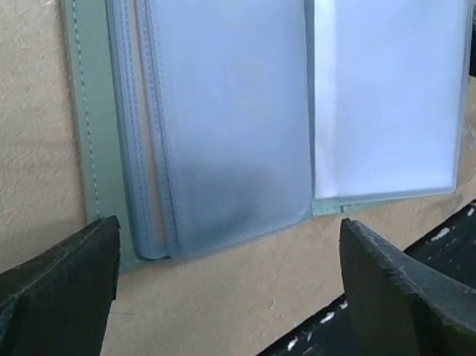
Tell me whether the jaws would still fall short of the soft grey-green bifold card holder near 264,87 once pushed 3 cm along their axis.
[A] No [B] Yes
[B]
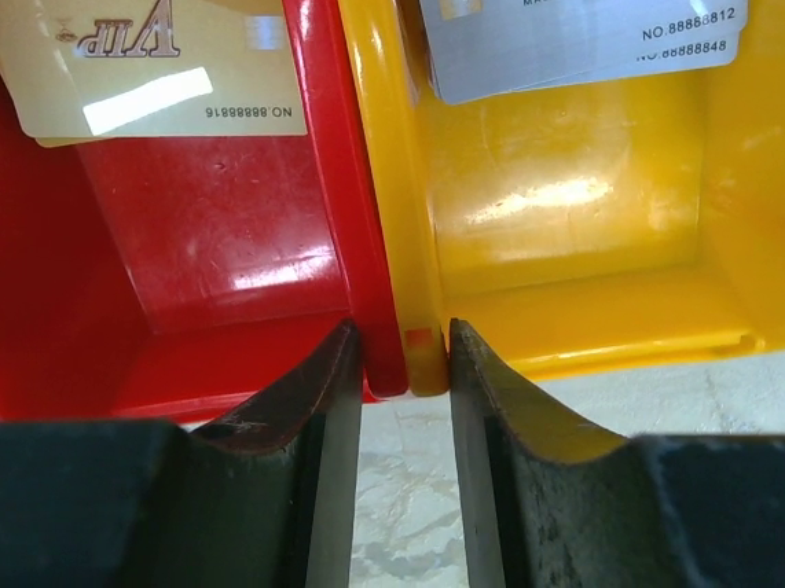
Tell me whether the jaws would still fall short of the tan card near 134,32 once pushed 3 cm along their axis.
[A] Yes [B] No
[A]
